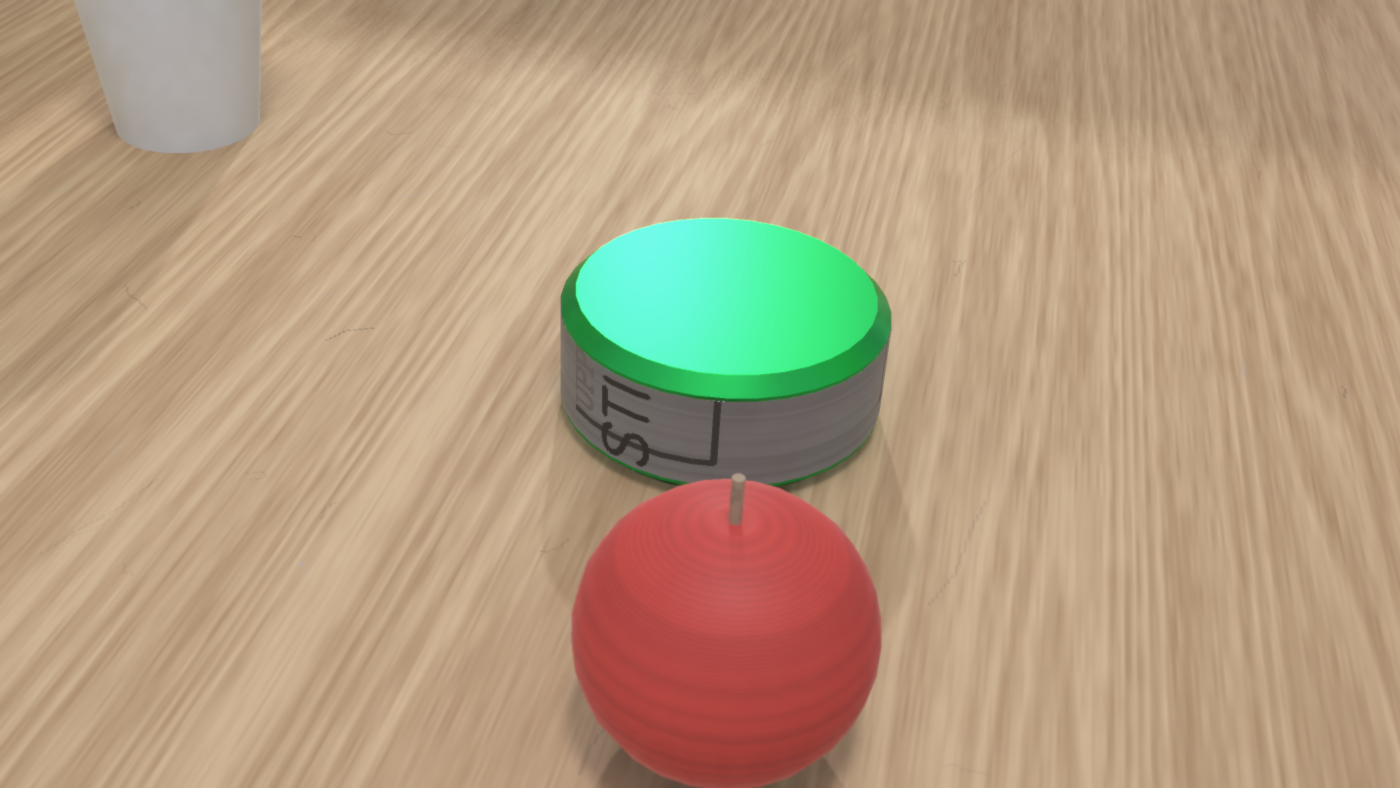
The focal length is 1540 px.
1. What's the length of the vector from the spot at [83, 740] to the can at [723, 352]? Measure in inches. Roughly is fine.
About 6 inches.
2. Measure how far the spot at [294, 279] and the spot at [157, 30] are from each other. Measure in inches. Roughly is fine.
About 4 inches.
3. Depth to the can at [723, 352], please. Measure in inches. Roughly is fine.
About 15 inches.
